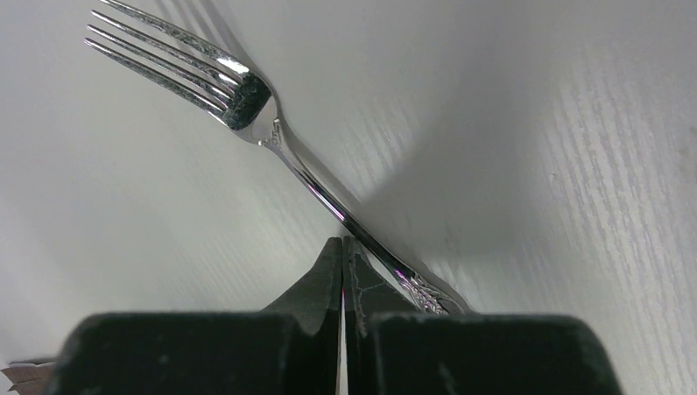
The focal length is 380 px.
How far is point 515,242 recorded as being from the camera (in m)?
0.126

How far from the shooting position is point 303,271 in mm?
169

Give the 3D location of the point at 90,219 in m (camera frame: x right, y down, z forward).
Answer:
(-0.150, 0.013, 0.218)

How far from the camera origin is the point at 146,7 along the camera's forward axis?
5.67 inches

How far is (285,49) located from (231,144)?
0.154ft

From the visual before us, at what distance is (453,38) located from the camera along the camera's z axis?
10.8cm

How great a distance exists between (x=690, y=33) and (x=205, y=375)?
121mm

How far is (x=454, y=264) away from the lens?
0.453ft

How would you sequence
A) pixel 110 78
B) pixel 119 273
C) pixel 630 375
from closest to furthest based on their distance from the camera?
pixel 630 375 → pixel 110 78 → pixel 119 273

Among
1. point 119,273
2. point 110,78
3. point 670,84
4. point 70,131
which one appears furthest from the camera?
point 119,273

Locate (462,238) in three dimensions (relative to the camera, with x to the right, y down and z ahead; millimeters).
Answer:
(40, 14, 133)

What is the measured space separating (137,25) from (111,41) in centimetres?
1.8

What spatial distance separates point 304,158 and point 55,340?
1.037ft

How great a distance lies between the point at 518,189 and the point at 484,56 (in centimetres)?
4.2

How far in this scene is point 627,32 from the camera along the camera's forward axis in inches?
3.65

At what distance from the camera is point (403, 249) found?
144 mm

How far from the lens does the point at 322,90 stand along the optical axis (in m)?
0.130

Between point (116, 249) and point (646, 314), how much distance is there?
254 mm

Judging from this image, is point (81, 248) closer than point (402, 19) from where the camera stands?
No

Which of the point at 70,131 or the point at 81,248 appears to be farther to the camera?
the point at 81,248

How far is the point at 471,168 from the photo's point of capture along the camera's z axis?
121 mm

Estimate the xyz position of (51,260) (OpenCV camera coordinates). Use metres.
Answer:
(-0.206, 0.044, 0.258)

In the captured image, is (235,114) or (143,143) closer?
(235,114)
